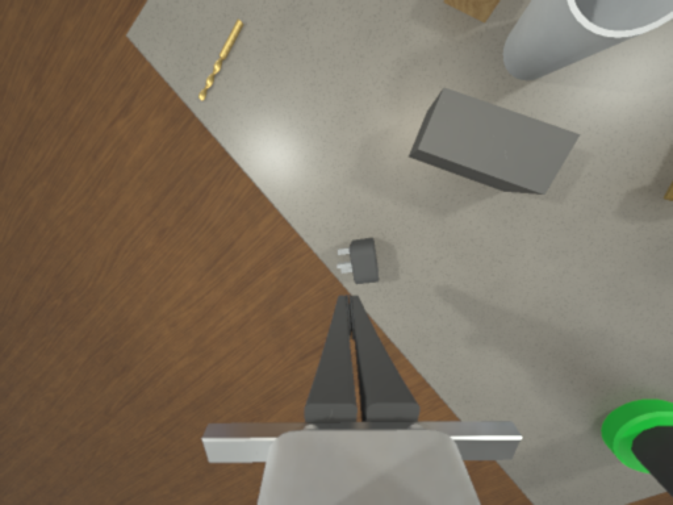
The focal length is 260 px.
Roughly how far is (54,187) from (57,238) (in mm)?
227

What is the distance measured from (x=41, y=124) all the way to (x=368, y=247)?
1.481 metres

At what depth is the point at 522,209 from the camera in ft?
0.874

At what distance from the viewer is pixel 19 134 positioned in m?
1.031

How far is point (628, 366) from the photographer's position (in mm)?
292

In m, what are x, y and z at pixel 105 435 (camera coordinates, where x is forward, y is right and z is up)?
(1.439, -1.285, -1.022)

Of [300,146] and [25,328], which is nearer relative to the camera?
[300,146]

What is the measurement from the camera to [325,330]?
105.6 centimetres

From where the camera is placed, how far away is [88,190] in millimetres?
1049

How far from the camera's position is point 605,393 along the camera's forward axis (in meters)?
0.304

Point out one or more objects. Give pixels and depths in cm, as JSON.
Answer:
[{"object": "block", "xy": [492, 144], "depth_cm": 19.6}, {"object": "plug", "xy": [360, 261], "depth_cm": 26.0}, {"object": "cup", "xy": [571, 36], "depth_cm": 15.9}]

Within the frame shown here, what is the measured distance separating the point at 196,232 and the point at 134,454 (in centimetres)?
140.0

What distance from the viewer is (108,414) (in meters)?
1.390

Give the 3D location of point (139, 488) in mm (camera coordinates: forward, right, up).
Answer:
(1518, -1155, -1387)

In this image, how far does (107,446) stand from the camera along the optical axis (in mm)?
1462

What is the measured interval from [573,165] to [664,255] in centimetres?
13.2

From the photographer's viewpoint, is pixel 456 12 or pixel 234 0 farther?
pixel 234 0

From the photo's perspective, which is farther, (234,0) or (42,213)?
(42,213)
